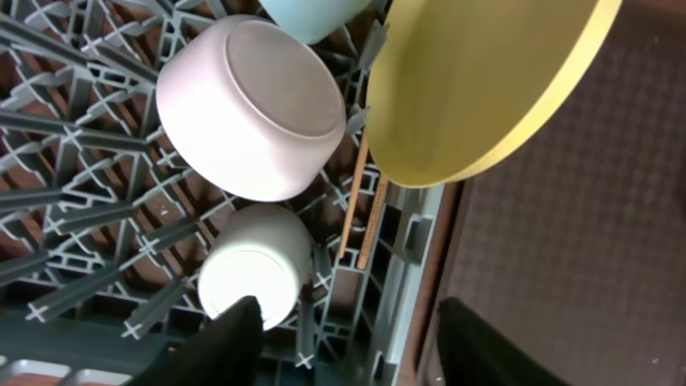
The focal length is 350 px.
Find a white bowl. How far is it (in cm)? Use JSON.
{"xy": [251, 106], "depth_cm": 17.6}
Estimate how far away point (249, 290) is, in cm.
19.4
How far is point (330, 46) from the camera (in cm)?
28.4
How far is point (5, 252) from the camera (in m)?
0.282
